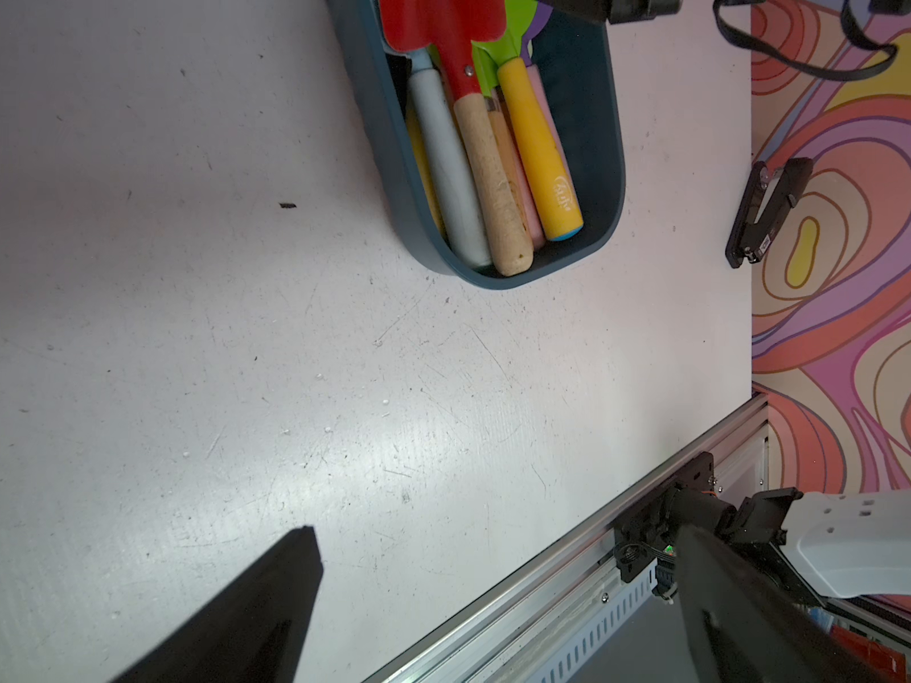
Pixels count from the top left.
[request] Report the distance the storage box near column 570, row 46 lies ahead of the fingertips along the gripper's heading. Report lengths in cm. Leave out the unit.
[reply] 26.0
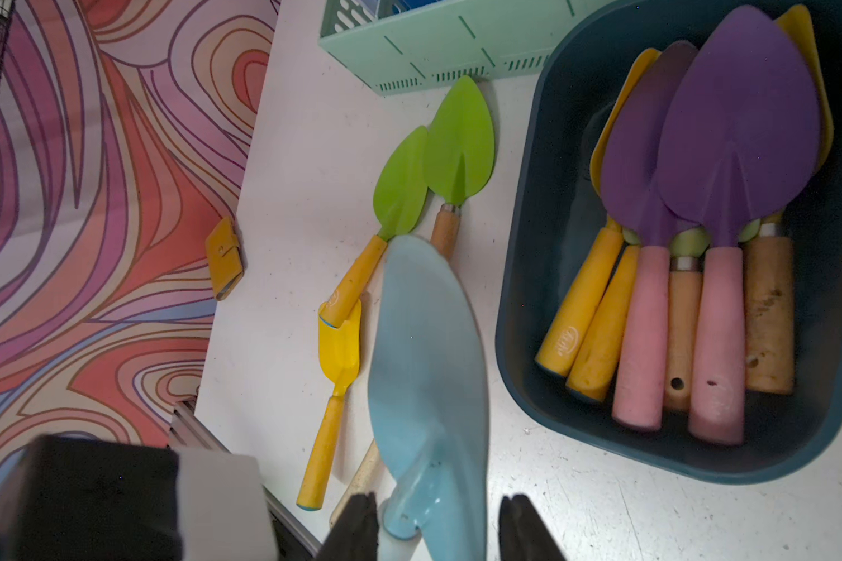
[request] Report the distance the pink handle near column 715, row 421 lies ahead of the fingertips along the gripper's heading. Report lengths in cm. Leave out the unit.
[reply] 9.3
